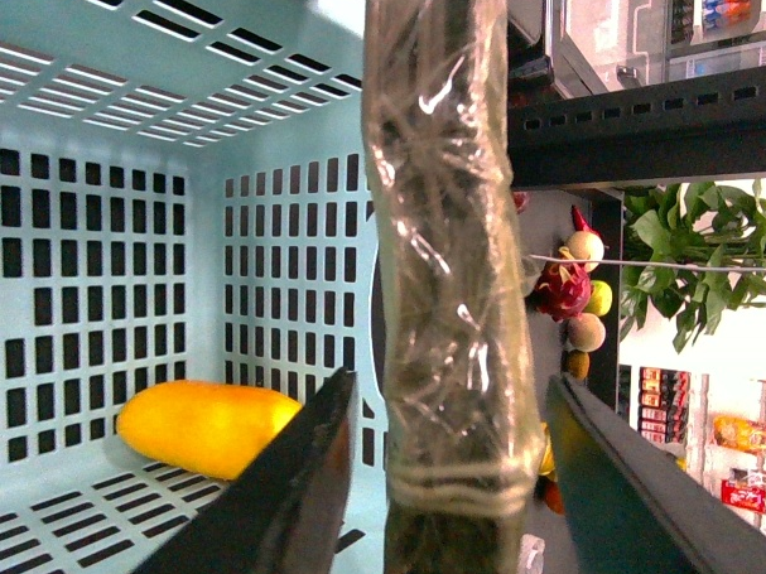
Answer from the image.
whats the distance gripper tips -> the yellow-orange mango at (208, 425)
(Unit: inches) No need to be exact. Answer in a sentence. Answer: From the end effector fingertips to the yellow-orange mango at (208, 425) it is 10 in.
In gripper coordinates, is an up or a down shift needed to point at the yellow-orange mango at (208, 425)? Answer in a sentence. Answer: In the tool frame, the vertical direction toward the yellow-orange mango at (208, 425) is down.
